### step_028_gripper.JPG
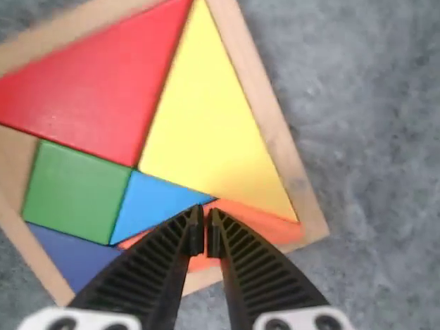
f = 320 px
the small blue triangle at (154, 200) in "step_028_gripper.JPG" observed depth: 0.127 metres
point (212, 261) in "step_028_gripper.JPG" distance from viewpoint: 0.134 metres
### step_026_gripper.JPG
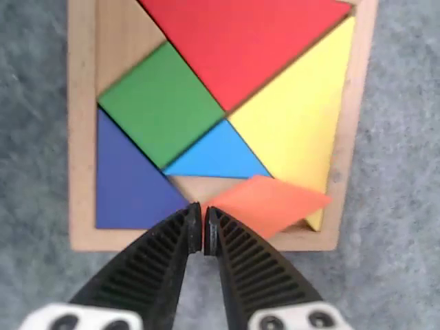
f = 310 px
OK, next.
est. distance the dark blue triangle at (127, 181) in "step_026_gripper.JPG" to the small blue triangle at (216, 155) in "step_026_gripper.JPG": 0.038 metres
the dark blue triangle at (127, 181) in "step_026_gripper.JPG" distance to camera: 0.126 metres
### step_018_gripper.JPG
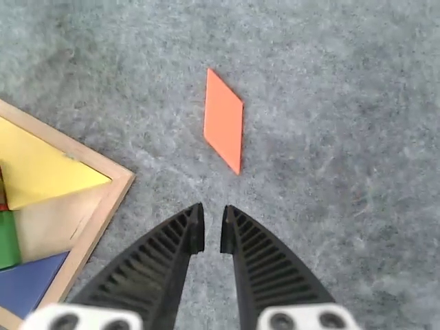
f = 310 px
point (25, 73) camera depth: 0.223 metres
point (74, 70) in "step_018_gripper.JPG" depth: 0.223 metres
